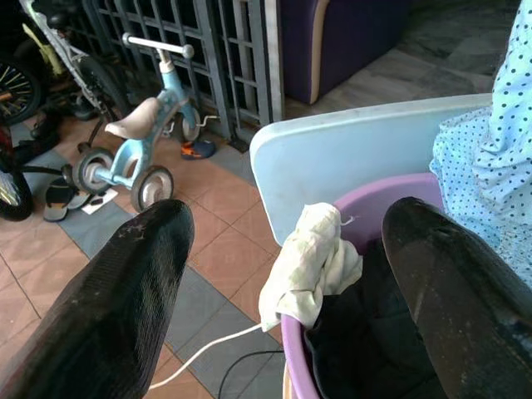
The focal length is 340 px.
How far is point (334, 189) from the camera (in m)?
0.418
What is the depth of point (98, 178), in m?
1.203
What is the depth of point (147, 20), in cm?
131.4
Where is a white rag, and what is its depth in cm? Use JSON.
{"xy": [312, 262], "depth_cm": 31.2}
